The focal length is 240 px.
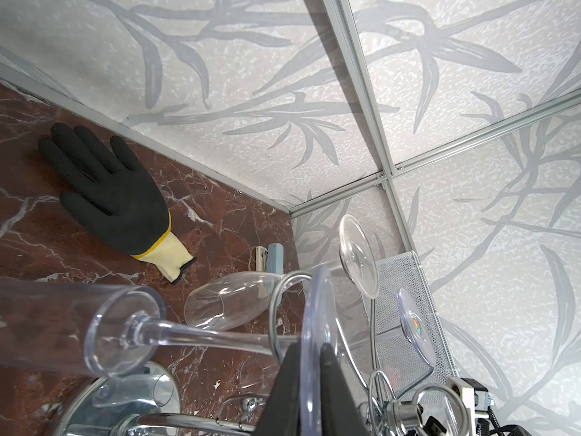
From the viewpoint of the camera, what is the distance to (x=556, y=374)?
54.2 cm

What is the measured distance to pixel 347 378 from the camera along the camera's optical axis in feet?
2.35

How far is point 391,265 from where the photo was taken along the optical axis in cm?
66.9

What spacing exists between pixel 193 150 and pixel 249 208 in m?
0.20

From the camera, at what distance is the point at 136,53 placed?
1.182 ft

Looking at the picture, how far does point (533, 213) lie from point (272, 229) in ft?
2.43

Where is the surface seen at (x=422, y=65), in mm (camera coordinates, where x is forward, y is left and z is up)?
(458, -260, 280)

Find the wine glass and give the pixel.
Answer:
[204,336]

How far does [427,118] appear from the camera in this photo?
24.12 inches

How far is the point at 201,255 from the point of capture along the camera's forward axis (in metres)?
0.50

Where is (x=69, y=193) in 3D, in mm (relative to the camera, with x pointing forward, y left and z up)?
(309, 258, 27)

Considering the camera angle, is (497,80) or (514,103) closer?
(497,80)

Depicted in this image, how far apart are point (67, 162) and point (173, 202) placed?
0.545 ft

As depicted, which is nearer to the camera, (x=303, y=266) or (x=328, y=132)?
(x=328, y=132)

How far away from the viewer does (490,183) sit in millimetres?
681

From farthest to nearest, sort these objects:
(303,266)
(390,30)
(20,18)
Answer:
(303,266), (390,30), (20,18)

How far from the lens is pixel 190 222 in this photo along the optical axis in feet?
1.64

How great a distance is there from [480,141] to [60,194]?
37.55 inches
